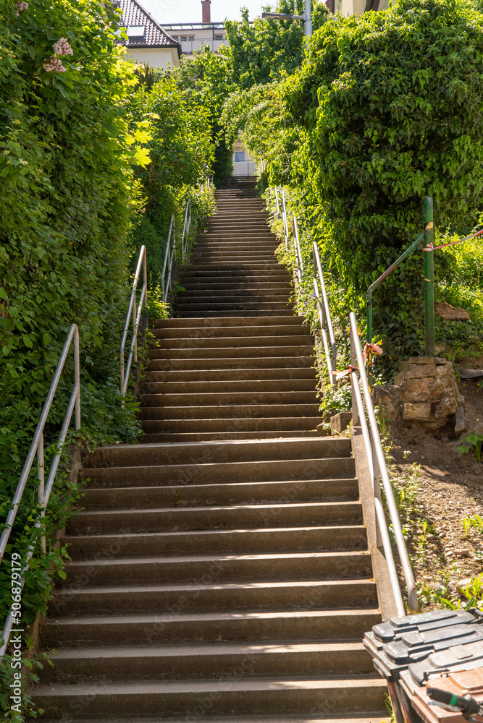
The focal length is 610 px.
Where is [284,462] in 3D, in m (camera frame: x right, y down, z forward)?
(0.34, 0.79, 4.76)

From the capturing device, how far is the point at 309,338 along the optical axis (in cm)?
741

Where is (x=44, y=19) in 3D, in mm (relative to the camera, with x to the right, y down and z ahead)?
(-1289, -2240, 3998)

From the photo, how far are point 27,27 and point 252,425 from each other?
12.2 ft

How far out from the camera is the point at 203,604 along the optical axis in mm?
3846

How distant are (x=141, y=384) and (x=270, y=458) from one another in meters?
2.19

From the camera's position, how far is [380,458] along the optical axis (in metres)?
3.64

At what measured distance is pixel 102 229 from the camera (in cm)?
551

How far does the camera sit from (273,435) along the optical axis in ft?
18.9

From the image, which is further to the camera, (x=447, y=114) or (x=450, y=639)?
(x=447, y=114)

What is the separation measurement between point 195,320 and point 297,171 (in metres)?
2.27

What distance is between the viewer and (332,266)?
23.5ft

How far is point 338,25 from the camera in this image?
21.8ft

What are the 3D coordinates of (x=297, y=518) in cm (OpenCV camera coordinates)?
(40, 112, 437)

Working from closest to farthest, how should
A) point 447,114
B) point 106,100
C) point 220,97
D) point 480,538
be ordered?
point 480,538 < point 106,100 < point 447,114 < point 220,97

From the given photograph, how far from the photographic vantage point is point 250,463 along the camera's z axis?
15.7 feet

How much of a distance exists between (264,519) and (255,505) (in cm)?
17

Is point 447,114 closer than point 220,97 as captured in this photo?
Yes

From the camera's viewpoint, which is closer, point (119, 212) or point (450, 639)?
point (450, 639)

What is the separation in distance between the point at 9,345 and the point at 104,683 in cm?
205

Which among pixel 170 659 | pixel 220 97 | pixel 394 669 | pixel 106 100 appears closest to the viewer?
pixel 394 669

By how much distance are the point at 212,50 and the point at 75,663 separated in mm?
48665

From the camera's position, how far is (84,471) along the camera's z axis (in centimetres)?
477
